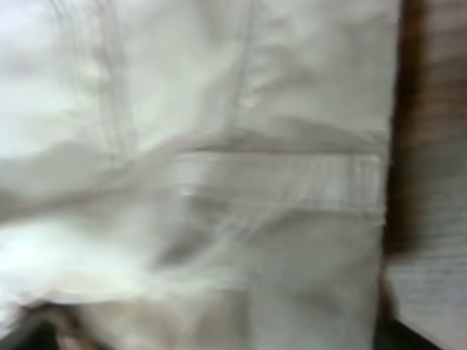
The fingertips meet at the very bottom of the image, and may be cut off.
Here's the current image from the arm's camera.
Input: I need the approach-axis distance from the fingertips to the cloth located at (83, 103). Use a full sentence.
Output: Ignoring sideways offset, the cloth is ahead of the fingertips along the approach axis by 8.1 centimetres.
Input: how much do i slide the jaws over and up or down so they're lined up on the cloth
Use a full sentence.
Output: To point right at the cloth, I need to shift 4.6 centimetres left and 2.9 centimetres up.
